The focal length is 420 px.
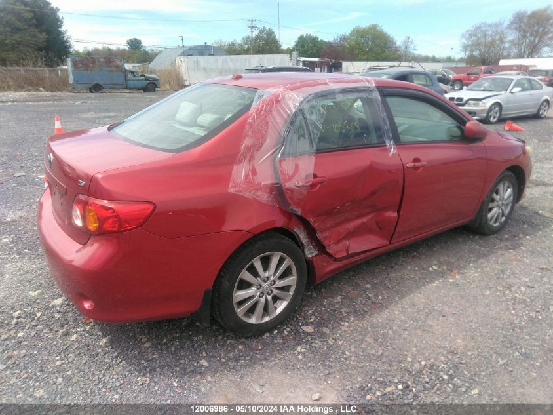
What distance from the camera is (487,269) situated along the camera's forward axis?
3.72m

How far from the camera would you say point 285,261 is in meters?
2.76

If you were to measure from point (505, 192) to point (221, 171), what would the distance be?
11.0 ft

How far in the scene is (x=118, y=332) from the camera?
9.08 ft

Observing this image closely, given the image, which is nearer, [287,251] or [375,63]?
[287,251]

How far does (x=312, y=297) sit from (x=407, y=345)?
80 cm

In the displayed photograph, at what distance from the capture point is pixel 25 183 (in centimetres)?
579

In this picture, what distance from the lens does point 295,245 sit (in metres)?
2.77

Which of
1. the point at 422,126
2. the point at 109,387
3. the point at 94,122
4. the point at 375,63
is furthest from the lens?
the point at 375,63

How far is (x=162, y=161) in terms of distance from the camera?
234cm

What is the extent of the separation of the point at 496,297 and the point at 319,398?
1.83 m

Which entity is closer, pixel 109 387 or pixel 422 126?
pixel 109 387

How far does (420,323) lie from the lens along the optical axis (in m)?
2.96

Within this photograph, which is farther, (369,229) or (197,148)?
(369,229)

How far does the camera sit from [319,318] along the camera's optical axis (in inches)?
118

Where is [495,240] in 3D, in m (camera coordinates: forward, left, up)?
(4.32, -2.26, -0.34)

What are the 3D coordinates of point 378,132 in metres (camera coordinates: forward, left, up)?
(3.18, -0.77, 0.57)

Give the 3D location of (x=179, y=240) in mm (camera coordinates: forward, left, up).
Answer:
(2250, 523, -176)

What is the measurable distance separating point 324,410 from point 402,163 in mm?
1881

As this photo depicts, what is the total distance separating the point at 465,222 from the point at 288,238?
7.19ft

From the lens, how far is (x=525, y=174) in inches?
176

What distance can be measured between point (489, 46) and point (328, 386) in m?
89.3

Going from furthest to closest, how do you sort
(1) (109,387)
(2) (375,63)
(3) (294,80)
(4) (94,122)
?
(2) (375,63) > (4) (94,122) > (3) (294,80) > (1) (109,387)
